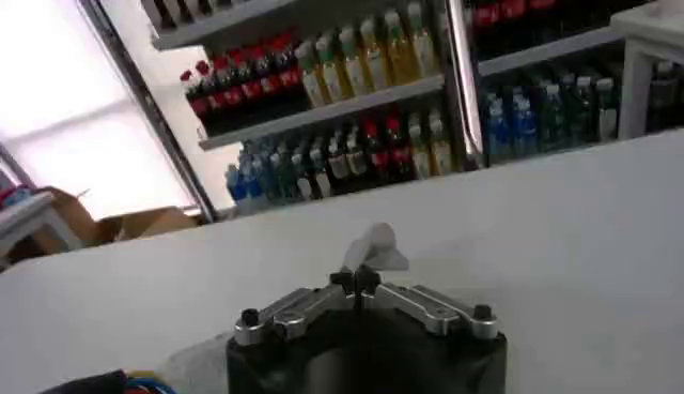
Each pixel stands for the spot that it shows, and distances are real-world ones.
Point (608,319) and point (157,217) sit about 247 centimetres from each other.
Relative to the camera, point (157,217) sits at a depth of 227 centimetres.
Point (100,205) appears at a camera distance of 248 centimetres.
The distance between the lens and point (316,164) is 128 centimetres.
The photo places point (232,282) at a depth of 38 centimetres.
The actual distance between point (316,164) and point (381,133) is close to 26 centimetres.
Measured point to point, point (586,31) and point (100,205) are 287 centimetres apart.
